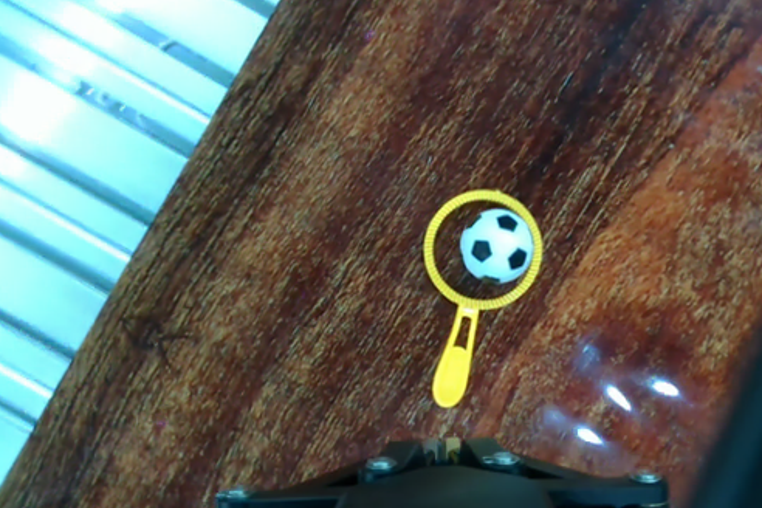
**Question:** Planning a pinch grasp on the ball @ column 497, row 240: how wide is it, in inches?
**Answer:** Probably around 1.3 in.

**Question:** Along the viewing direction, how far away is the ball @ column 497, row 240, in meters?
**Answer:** Close to 0.323 m.

